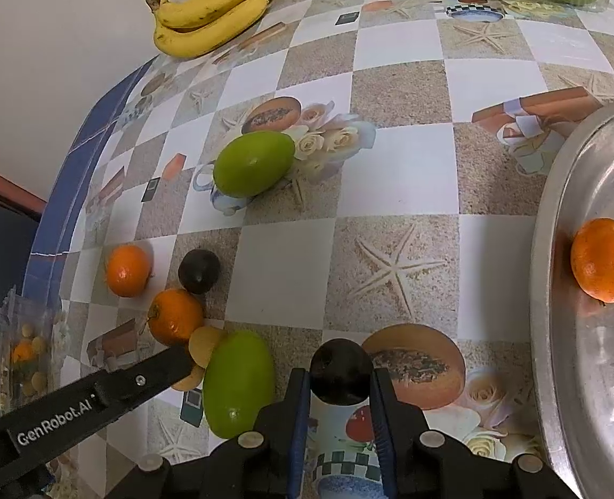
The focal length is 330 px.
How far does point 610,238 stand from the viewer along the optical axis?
8.6cm

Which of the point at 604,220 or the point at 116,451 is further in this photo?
the point at 116,451

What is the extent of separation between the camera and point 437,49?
18.9cm

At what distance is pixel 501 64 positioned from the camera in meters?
0.164

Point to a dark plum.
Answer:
(342,372)

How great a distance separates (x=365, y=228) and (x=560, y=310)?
10.2cm

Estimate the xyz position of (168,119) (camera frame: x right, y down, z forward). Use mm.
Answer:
(-154, -146, 319)

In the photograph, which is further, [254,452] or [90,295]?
[90,295]

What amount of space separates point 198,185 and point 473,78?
21.2cm

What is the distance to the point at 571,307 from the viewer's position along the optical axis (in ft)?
0.336

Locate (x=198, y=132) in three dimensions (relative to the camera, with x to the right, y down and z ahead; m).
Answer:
(-0.100, -0.109, 0.276)

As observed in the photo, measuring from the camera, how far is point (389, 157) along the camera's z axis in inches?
6.94

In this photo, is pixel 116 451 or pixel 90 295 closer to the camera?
pixel 116 451

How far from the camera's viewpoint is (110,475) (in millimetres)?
197

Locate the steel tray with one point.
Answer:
(604, 488)

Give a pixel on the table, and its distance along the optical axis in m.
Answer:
(390,88), 0.194 m

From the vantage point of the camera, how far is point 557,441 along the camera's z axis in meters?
0.070

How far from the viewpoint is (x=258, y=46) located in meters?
0.293

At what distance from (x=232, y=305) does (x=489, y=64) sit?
0.749 ft

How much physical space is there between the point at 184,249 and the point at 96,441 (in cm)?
20.3
